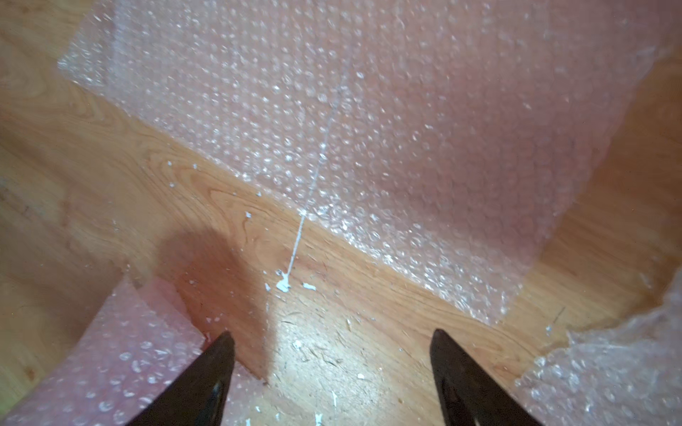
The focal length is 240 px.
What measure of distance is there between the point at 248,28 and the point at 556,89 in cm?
21.7

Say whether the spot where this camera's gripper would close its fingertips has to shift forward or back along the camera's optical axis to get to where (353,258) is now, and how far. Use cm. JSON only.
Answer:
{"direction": "forward", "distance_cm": 7.4}

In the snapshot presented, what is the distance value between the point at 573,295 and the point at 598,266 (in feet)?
0.066

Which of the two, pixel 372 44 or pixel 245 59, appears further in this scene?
pixel 245 59

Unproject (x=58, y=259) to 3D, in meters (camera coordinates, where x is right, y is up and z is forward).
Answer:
(-0.286, -0.048, 0.247)

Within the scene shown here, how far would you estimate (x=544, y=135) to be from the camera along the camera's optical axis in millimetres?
141

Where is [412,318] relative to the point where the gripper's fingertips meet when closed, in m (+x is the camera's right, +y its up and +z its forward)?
(0.051, -0.017, 0.064)

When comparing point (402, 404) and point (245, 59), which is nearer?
point (402, 404)

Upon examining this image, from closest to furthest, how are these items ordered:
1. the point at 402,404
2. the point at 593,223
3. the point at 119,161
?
the point at 593,223 < the point at 402,404 < the point at 119,161

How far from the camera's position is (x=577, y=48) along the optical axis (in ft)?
0.451

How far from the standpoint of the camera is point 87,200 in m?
0.236

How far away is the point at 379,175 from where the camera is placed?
0.165 m

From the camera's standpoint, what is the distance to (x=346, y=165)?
0.171 metres

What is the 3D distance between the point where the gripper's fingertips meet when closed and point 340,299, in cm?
7.7

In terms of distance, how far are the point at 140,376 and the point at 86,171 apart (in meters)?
0.196

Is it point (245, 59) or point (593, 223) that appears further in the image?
point (245, 59)

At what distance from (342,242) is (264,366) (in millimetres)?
112

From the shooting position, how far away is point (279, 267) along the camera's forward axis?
184 millimetres

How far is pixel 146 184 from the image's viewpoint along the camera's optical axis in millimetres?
218

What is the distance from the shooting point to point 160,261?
21.3 centimetres

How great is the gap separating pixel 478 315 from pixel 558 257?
0.180ft

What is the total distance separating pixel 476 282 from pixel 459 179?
6.1 centimetres

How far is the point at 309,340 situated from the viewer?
17.8 cm

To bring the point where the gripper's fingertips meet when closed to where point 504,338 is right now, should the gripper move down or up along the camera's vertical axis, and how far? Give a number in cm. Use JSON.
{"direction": "down", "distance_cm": 2.3}

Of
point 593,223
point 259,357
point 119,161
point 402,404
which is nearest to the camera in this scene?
point 593,223

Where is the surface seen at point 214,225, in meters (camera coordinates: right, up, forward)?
(-0.100, -0.012, 0.199)

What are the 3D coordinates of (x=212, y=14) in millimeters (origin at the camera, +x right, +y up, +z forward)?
(-102, 152, 199)
